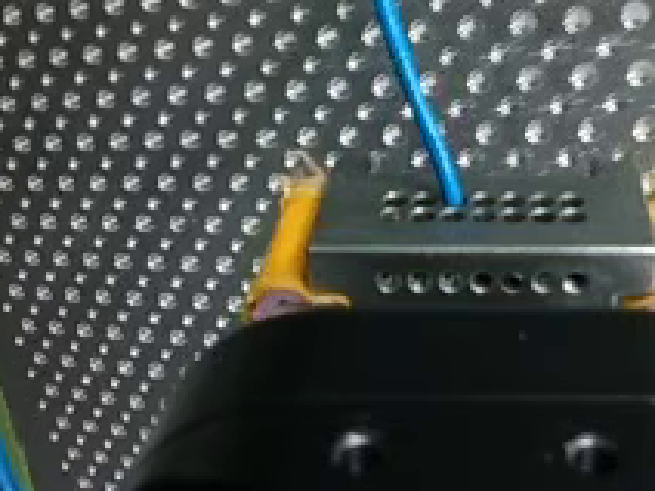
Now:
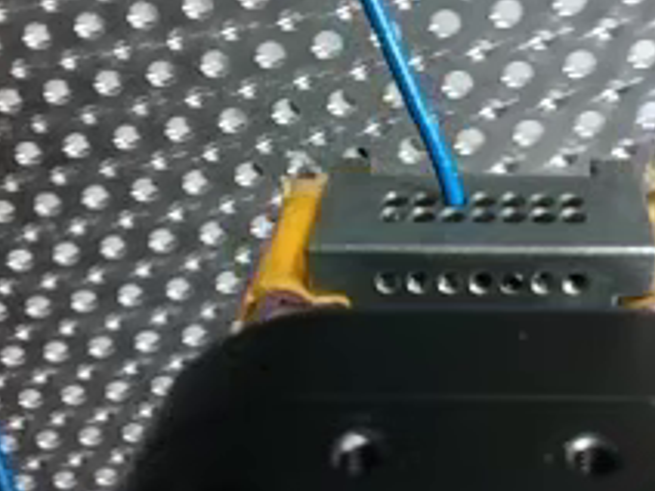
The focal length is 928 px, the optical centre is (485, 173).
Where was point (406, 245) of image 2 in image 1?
moved
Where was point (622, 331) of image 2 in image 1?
on the gripper
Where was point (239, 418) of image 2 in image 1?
on the gripper
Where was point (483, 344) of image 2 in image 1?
on the gripper
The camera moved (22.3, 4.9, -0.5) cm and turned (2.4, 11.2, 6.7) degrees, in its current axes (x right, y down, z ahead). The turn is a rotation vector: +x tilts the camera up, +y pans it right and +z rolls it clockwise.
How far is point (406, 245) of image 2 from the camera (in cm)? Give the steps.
In image 1: it moved, so can't triangulate
Depth by eye ≈ 11.1 cm
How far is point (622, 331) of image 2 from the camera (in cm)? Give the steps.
In image 1: it moves with the camera, so can't triangulate
Depth by eye ≈ 8.7 cm
